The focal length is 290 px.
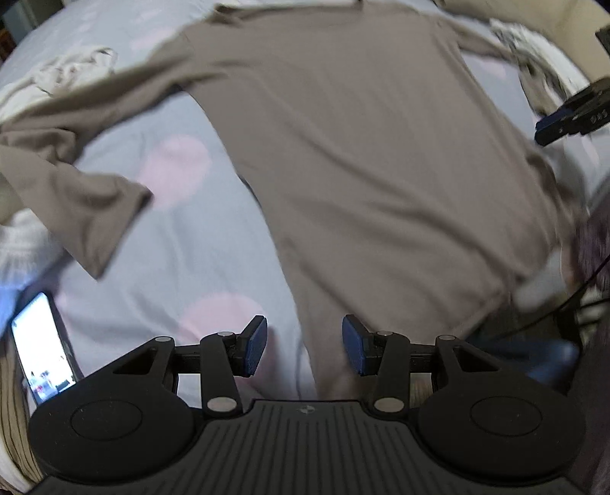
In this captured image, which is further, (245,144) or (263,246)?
(245,144)

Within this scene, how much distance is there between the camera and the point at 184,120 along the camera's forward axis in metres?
0.231

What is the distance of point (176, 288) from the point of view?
185 mm

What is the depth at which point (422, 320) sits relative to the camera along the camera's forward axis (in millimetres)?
189

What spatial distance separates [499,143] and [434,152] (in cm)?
10.4

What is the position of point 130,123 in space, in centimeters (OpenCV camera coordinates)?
(-18.3, -13.6, 22.9)

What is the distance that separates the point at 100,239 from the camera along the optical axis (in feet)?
0.625

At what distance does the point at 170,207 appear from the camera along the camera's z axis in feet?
0.675

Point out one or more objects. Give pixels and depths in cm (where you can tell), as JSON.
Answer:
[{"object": "crumpled cream garment", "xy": [65, 72]}, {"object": "lit phone", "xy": [38, 350]}, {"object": "brown long-sleeved shirt", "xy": [362, 152], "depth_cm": 22.8}, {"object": "dark cable", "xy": [553, 312]}, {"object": "dotted bedcover", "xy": [179, 266], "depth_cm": 19.1}]

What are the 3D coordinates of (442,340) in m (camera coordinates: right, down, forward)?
(0.049, 0.031, 0.093)

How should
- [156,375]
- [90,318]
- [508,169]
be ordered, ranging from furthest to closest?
1. [508,169]
2. [90,318]
3. [156,375]

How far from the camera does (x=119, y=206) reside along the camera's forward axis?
199 millimetres

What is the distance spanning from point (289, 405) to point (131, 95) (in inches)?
12.90

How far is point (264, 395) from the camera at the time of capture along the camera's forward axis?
0.544 ft

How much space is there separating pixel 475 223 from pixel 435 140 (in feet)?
0.295

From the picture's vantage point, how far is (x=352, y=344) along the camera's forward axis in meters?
0.119

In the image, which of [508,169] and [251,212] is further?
[508,169]

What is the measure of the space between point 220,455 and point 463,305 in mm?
205
